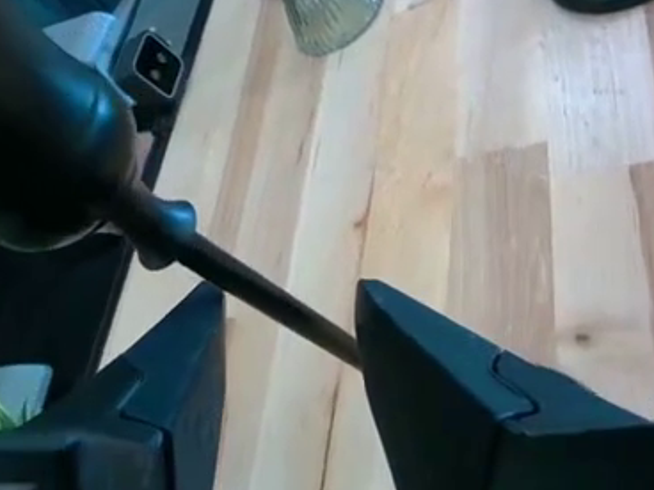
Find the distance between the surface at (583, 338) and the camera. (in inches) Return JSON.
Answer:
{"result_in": 9.1}
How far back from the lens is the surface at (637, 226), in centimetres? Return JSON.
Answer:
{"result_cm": 23.9}
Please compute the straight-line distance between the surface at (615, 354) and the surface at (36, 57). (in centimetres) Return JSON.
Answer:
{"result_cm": 21.9}
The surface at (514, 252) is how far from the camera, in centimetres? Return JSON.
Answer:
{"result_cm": 25.9}
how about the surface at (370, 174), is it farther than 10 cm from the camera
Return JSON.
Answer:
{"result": true}
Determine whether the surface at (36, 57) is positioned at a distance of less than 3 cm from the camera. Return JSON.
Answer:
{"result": false}
